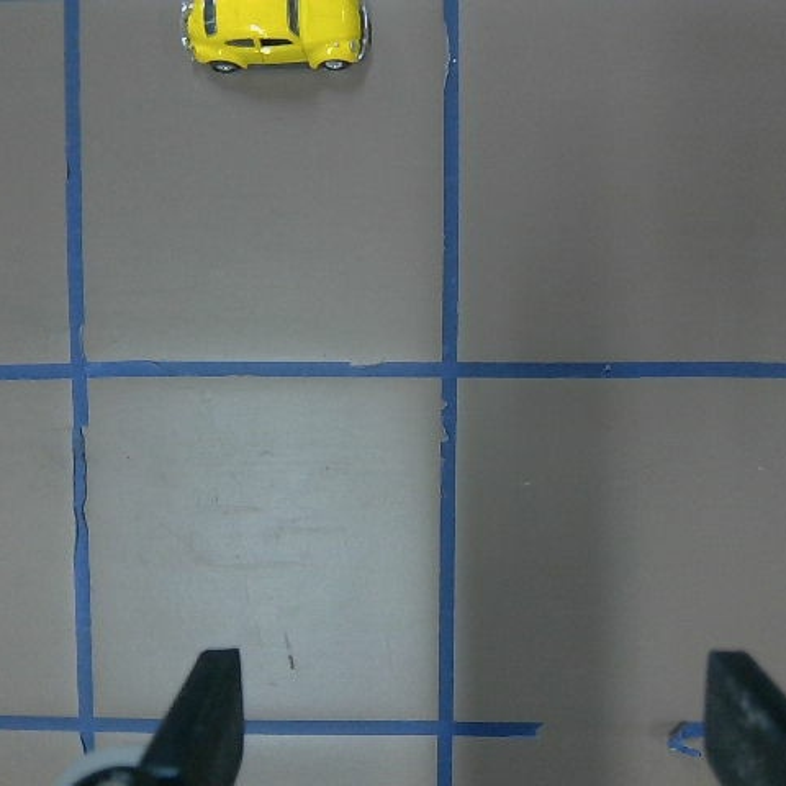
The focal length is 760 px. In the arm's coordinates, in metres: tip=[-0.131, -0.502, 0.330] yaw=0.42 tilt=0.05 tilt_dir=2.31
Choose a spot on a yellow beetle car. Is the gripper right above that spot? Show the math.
Yellow beetle car: pixel (231, 36)
Going straight down, the gripper lands at: (436, 454)
Error right in the picture ~ -0.123 m
Error up in the picture ~ 0.259 m
Picture right, in the arm's axes = (cos(yaw), sin(yaw)) = (cos(0.42), sin(0.42)) = (0.913, 0.408)
Picture up, in the arm's axes = (-sin(yaw), cos(yaw)) = (-0.408, 0.913)
Move = error right * picture right + error up * picture up = -0.123 * (0.913, 0.408) + 0.259 * (-0.408, 0.913) = (-0.218, 0.186) m
New position = tip + move = (-0.131, -0.502) + (-0.218, 0.186) = (-0.349, -0.316) m
Length of the move = sqrt((-0.218)**2 + 0.186**2) = 0.287 m
Lined up (within 0.02 m)? 0.287 >= 0.02, so no
